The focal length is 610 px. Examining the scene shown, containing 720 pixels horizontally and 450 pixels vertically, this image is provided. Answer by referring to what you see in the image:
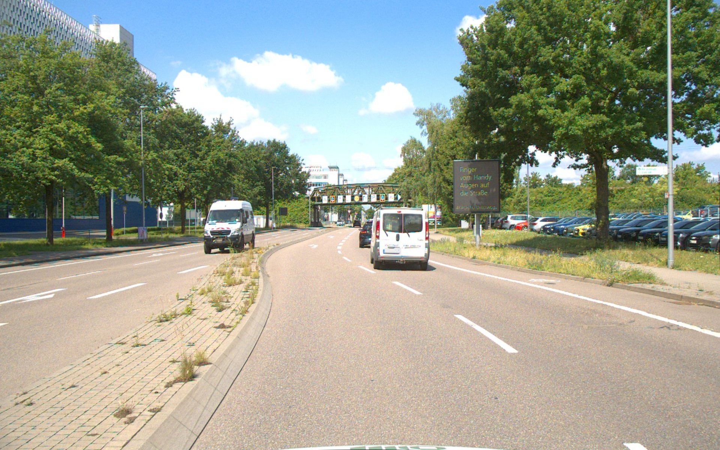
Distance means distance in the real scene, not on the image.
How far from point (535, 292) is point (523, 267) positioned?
280 inches

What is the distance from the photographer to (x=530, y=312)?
1069 centimetres

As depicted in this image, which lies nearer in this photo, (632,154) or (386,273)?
(386,273)

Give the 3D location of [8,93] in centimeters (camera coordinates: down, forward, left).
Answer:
(-802, 4002, 2362)

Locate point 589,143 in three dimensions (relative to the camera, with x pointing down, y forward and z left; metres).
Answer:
(-3.46, 28.09, -10.38)

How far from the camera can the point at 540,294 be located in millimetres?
13652

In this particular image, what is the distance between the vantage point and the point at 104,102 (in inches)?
1630

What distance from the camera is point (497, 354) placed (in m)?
7.17

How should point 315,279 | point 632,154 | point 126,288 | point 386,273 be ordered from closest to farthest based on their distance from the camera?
point 126,288 < point 315,279 < point 386,273 < point 632,154

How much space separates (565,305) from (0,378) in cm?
938

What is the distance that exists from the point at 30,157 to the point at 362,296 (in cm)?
3265

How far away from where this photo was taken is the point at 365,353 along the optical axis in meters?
7.14

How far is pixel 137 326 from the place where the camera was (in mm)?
9143

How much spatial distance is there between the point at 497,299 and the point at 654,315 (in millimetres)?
3061

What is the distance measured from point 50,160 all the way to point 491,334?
36004 millimetres

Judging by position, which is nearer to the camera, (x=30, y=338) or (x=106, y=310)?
(x=30, y=338)

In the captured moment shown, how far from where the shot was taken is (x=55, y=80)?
3931cm

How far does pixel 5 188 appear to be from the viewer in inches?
1445

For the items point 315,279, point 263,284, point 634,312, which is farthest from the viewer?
point 315,279

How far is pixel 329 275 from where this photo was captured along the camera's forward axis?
17.8 metres

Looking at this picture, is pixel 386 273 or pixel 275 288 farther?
pixel 386 273

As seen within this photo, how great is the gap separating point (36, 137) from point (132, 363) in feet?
126

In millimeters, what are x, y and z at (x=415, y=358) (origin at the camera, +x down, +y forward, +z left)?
(1474, 6813, -560)
